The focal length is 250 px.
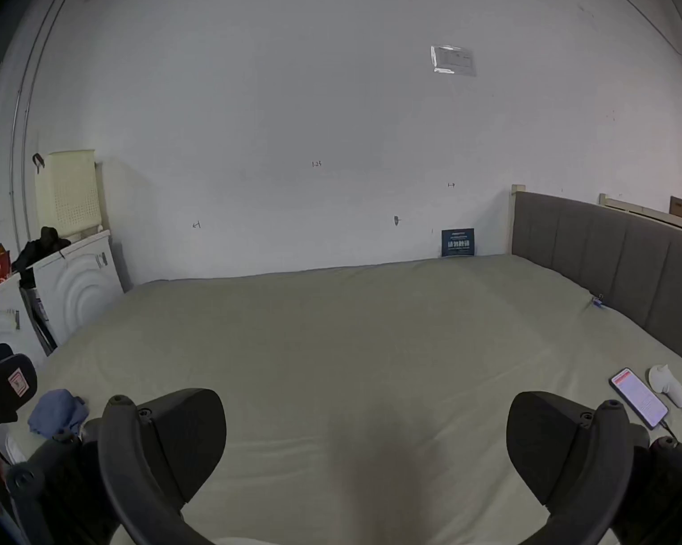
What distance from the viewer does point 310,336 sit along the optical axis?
64.1cm

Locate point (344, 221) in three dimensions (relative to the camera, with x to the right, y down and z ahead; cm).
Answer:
(1.2, -23.1, 113.0)

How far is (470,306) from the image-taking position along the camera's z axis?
66.6 centimetres

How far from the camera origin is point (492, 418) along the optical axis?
328 mm

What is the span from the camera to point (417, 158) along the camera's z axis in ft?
3.362

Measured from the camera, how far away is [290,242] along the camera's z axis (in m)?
1.164

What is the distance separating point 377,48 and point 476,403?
1.347 metres

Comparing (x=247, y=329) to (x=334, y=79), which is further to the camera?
(x=334, y=79)

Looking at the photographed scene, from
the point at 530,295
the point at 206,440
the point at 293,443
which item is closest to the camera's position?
the point at 206,440

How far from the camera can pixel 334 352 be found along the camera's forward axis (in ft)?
1.866

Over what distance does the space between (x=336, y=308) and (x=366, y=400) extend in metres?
0.370

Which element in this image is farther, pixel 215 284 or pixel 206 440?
pixel 215 284

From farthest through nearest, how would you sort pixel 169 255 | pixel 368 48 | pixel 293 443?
1. pixel 169 255
2. pixel 368 48
3. pixel 293 443

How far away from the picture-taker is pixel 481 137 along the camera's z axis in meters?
0.968

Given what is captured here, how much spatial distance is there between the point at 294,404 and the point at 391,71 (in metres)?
1.272

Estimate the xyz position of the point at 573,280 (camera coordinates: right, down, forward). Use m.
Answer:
(0.795, 0.032, 0.620)

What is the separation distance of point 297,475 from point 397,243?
1.025 metres

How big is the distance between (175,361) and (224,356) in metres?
0.147

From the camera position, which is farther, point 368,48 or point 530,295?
point 368,48

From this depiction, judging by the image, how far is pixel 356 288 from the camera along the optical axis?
89.1 centimetres

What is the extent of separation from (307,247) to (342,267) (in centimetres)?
18.4

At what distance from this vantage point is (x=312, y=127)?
3.245 ft

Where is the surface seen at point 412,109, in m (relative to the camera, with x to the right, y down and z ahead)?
(0.301, -0.731, 0.946)
